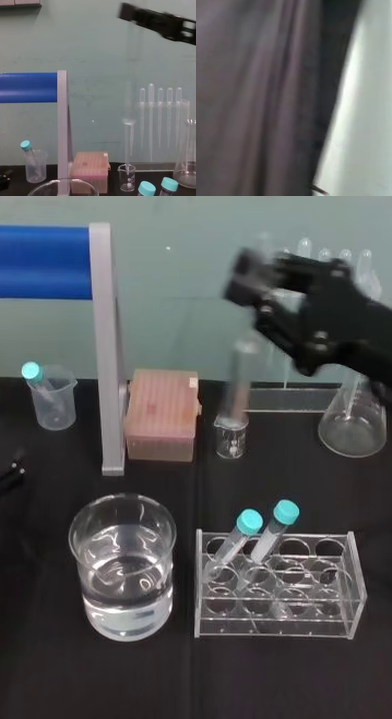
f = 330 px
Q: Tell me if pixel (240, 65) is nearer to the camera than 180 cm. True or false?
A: True.
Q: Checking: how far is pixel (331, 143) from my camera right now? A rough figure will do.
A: About 148 cm.
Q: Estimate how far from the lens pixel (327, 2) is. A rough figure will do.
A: About 131 cm.
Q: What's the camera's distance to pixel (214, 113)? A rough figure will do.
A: About 126 cm.
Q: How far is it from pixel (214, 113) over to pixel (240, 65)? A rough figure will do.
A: About 21 cm.
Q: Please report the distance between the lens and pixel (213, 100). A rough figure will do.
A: About 126 cm.
